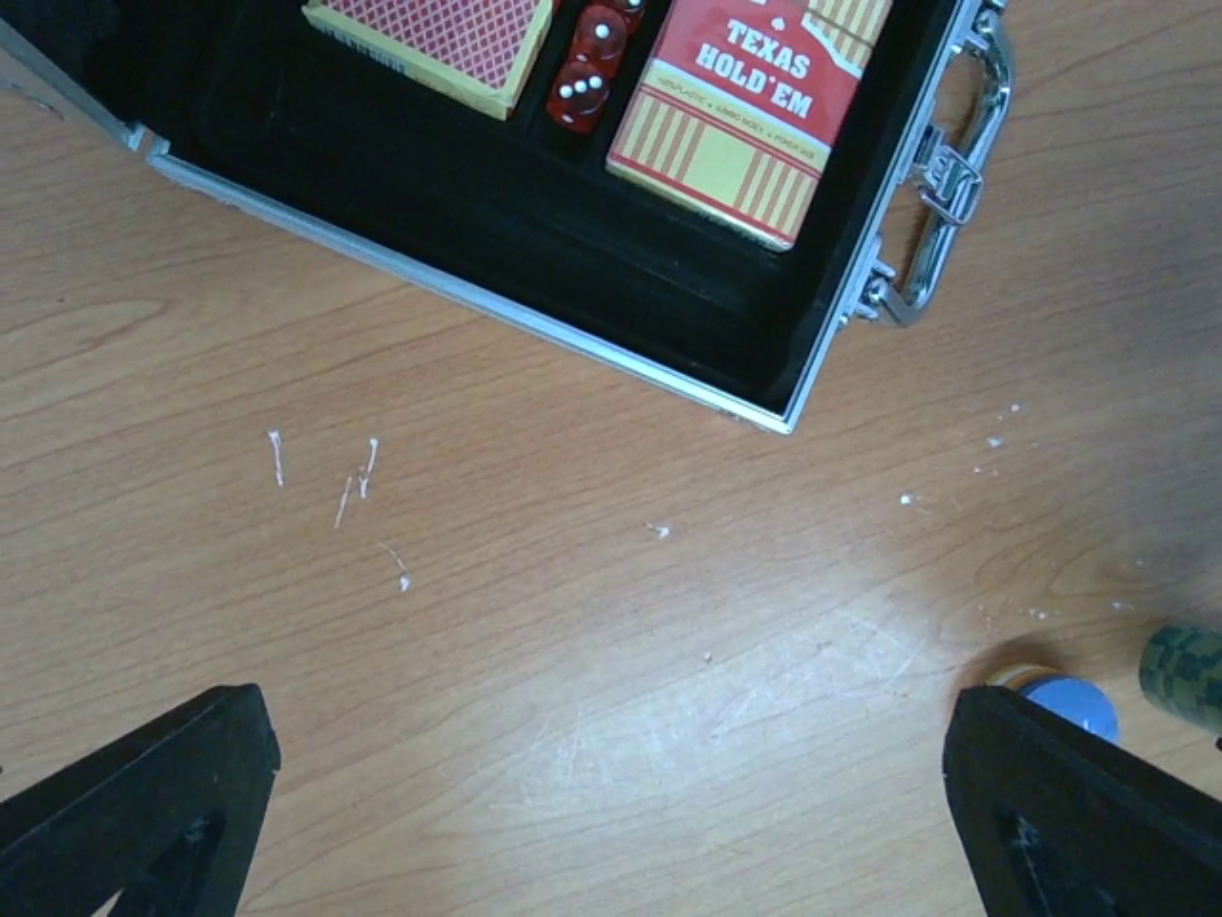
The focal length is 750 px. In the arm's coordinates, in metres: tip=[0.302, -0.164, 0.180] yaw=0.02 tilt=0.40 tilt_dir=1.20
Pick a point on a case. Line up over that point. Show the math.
Case: at (506, 218)
Where the gripper would land: (531, 531)
Error right in the image ≈ -0.008 m
Error up in the image ≈ 0.104 m
Image right, in the arm's axes = (cos(yaw), sin(yaw)) = (cos(0.02), sin(0.02)) = (1.000, 0.020)
Image up, in the arm's axes = (-sin(yaw), cos(yaw)) = (-0.020, 1.000)
Move = error right × image right + error up × image up = -0.008 × (1.000, 0.020) + 0.104 × (-0.020, 1.000) = (-0.010, 0.104) m
Goal = tip + move = (0.302, -0.164) + (-0.010, 0.104) = (0.292, -0.060) m
Length of the move = √((-0.010)² + 0.104²) = 0.104 m
Lined up before moving (within 0.02 m)? 0.104 ≥ 0.02, so no
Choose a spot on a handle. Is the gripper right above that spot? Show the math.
Handle: at (948, 176)
Where the gripper would land: (531, 531)
Error right in the image ≈ 0.140 m
Error up in the image ≈ 0.121 m
Image right, in the arm's axes = (cos(yaw), sin(yaw)) = (cos(0.02), sin(0.02)) = (1.000, 0.020)
Image up, in the arm's axes = (-sin(yaw), cos(yaw)) = (-0.020, 1.000)
Move = error right × image right + error up × image up = 0.140 × (1.000, 0.020) + 0.121 × (-0.020, 1.000) = (0.138, 0.124) m
Goal = tip + move = (0.302, -0.164) + (0.138, 0.124) = (0.440, -0.040) m
Length of the move = √(0.138² + 0.124²) = 0.186 m
Lined up (within 0.02 m)? 0.186 ≥ 0.02, so no
